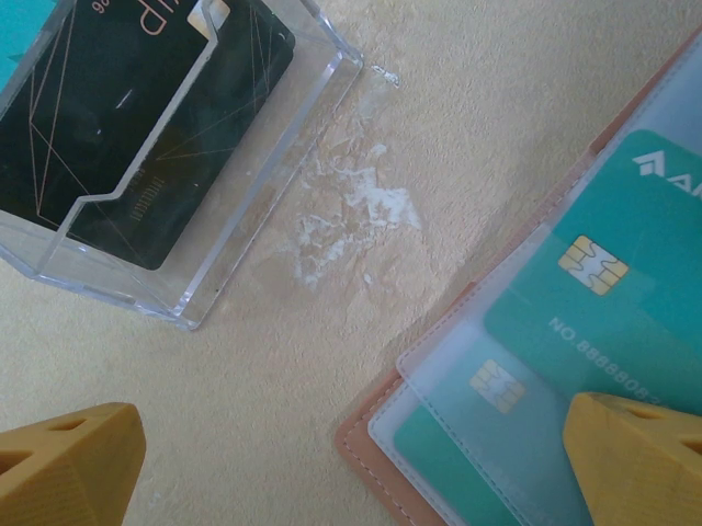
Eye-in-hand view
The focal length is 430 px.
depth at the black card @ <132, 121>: 11.8cm
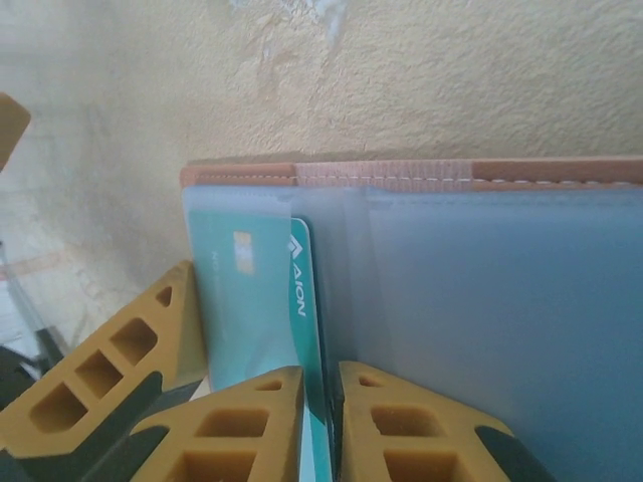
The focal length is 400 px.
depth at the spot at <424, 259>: 7.5cm
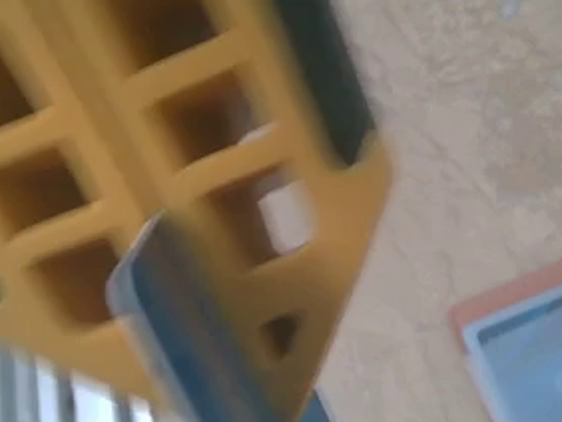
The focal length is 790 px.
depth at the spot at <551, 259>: 32.8cm
